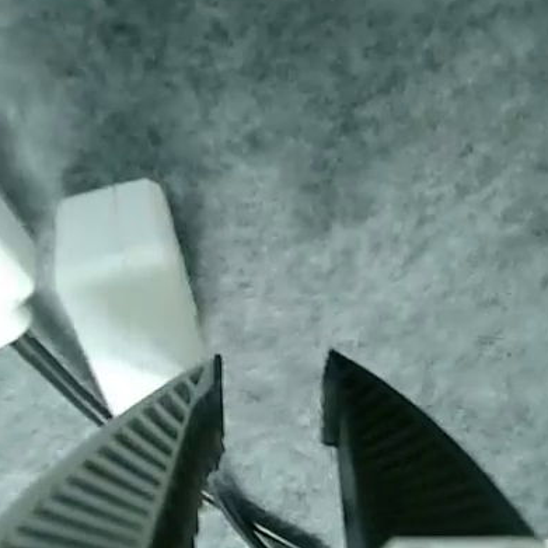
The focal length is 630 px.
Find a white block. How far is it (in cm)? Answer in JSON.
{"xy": [125, 290], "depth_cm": 10.9}
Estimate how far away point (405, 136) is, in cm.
14.1
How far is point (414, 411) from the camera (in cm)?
10.7
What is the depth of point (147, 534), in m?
0.081
